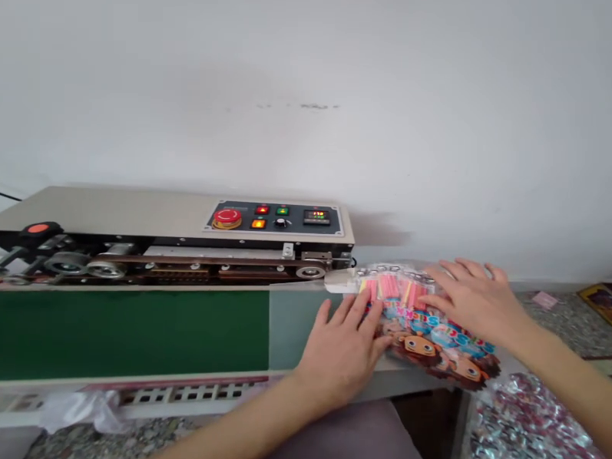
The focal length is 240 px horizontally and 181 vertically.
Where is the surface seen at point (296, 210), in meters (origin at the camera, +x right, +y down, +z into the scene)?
(-0.017, -0.050, 0.455)

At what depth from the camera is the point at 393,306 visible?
358mm

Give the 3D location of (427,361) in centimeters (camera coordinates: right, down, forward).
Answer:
(14.6, 21.0, 28.8)

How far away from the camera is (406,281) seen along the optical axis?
0.38 meters

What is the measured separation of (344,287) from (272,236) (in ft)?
0.55

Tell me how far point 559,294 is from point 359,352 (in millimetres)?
1423

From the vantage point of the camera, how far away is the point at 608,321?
963 mm

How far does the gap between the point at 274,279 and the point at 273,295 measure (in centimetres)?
3.8

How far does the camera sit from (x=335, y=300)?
0.39 m

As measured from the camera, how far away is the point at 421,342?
0.31 meters

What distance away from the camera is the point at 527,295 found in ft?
3.37

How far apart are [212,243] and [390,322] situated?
312mm

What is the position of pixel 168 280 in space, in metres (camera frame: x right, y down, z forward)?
(-0.227, 0.111, 0.430)

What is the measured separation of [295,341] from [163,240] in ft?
0.94

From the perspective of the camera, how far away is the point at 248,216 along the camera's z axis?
0.44m

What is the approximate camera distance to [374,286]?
1.257ft

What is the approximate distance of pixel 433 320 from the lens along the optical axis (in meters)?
0.33
